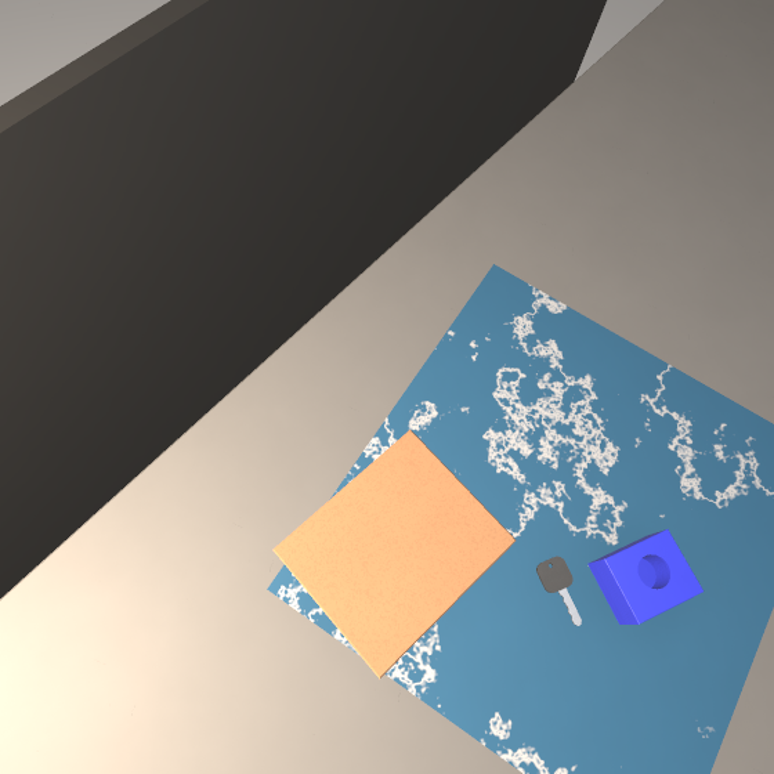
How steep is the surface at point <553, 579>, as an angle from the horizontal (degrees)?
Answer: ~0°
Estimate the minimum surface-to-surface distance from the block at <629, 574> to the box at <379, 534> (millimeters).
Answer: ~123 mm
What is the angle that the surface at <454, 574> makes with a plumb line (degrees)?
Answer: ~90°
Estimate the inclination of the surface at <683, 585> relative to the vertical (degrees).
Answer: ~90°
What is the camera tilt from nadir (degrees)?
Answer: ~22°
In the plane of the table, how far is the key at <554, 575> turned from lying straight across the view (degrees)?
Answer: ~68°
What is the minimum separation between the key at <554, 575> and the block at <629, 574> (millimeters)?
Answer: ~19 mm
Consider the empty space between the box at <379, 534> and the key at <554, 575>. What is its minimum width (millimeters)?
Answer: ~74 mm
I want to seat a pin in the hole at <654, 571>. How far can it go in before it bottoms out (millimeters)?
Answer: ~27 mm
